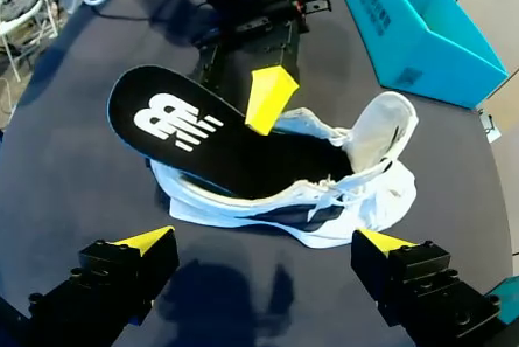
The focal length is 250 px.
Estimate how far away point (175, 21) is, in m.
0.383
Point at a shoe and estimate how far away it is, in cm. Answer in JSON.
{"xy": [321, 212], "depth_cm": 21.2}
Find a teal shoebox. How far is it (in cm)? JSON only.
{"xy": [427, 48], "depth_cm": 29.9}
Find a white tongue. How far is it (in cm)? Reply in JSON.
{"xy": [380, 134], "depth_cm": 16.9}
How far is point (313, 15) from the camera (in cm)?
45.6
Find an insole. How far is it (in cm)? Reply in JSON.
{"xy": [168, 117], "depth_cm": 12.8}
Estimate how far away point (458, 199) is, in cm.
31.8
